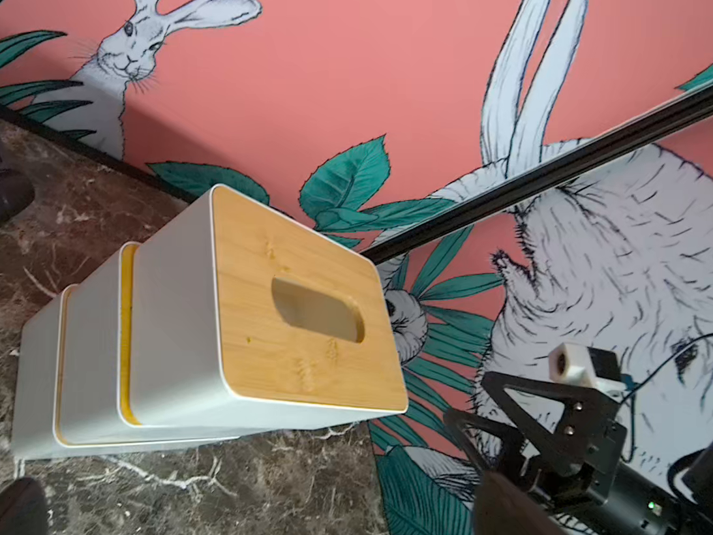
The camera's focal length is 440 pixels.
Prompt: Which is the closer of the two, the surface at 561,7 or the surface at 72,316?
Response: surface at 72,316

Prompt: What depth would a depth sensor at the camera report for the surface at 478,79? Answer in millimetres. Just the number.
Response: 659

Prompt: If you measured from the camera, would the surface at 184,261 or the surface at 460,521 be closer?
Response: surface at 184,261

